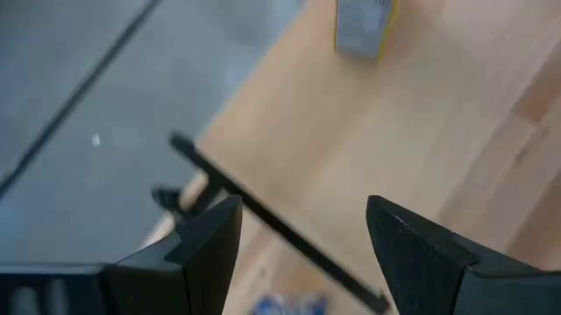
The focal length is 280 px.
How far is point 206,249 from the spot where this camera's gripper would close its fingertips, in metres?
0.050

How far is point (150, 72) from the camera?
1.492m

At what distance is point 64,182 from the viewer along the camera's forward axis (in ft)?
4.792

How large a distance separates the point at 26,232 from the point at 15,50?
110.5 cm

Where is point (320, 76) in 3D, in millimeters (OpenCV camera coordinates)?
(33, -72, 246)

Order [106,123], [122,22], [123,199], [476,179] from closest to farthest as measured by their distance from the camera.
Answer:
[476,179]
[123,199]
[106,123]
[122,22]

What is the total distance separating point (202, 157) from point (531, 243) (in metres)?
0.270

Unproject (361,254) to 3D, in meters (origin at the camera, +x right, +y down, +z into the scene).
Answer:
(0.060, 0.071, 0.214)

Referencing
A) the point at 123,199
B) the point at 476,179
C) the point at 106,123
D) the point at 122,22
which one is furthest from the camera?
the point at 122,22

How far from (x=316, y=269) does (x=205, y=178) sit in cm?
12.3

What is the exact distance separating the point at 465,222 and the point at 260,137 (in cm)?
17.6

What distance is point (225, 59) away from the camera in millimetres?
1426

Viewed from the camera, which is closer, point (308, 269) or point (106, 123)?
point (308, 269)

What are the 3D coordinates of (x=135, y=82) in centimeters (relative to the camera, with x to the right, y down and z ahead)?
(-78.0, -41.1, 149.7)

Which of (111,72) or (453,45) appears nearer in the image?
(453,45)

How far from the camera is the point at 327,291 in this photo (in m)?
0.233

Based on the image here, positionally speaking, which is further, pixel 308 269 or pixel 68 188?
pixel 68 188

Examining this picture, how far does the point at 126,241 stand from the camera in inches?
52.72

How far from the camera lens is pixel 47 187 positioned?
1.473m

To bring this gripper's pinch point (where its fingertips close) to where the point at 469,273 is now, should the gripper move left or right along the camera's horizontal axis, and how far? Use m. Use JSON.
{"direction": "right", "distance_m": 0.027}

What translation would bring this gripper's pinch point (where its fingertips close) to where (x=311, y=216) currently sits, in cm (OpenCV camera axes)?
(1.3, 2.6, 11.6)

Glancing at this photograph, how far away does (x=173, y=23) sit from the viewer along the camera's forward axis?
1.528 meters

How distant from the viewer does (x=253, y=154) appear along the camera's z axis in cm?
24.3

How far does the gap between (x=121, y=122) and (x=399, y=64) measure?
1.548m

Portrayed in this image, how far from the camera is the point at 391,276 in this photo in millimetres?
87

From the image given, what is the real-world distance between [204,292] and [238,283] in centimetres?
19.9

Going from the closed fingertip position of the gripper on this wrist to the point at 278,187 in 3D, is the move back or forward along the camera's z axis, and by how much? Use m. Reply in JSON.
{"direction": "forward", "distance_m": 0.125}
